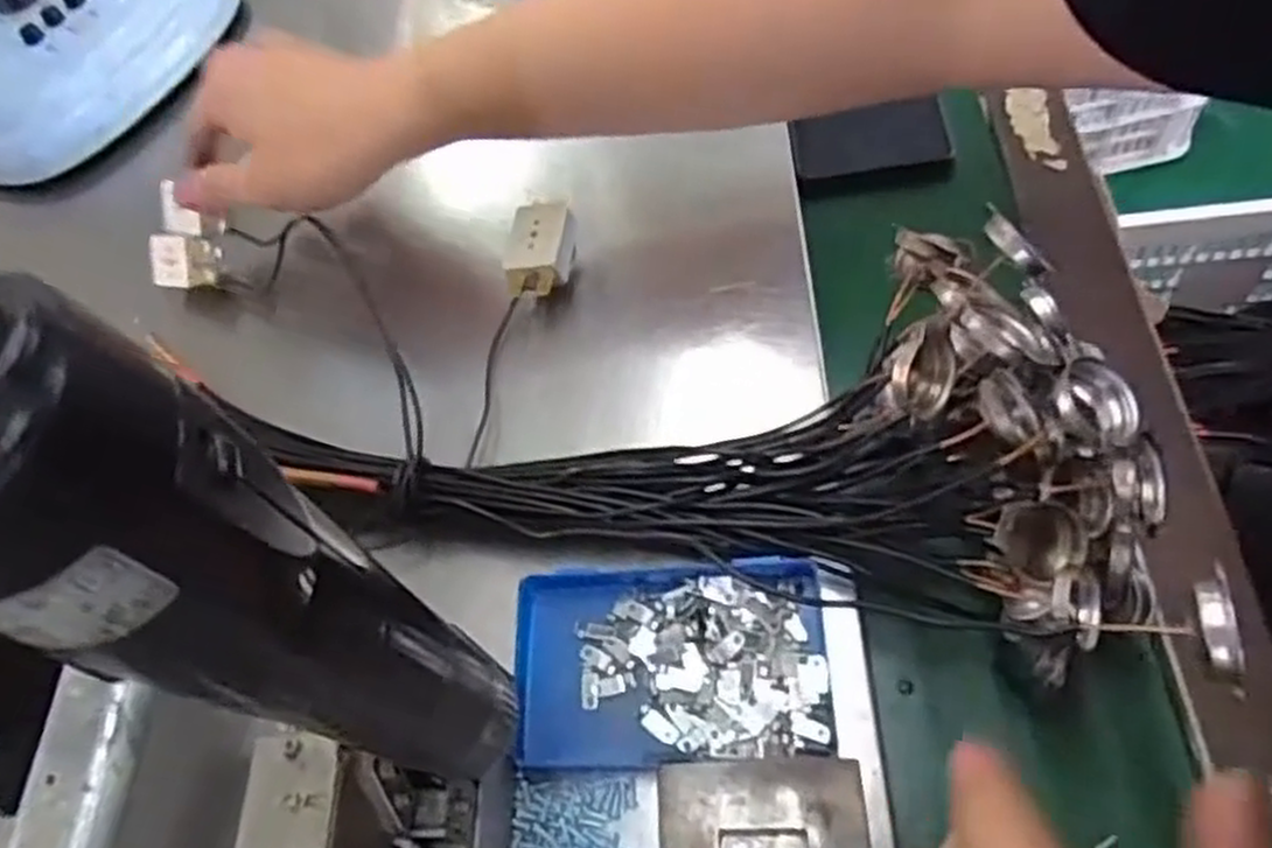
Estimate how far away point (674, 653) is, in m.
0.324
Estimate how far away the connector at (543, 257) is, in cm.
42.5
